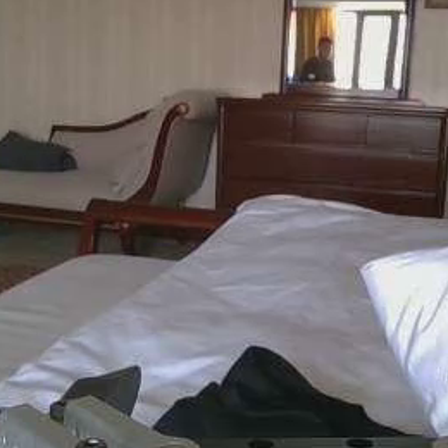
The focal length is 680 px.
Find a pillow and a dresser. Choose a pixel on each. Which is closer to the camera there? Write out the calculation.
Pillow: pixel (21, 154), depth ≈ 376.8 cm
Dresser: pixel (369, 154), depth ≈ 320.5 cm
Comparison: 320.5 < 376.8
Answer: dresser
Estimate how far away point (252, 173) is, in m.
3.357
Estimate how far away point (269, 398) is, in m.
0.593
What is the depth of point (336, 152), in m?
3.239
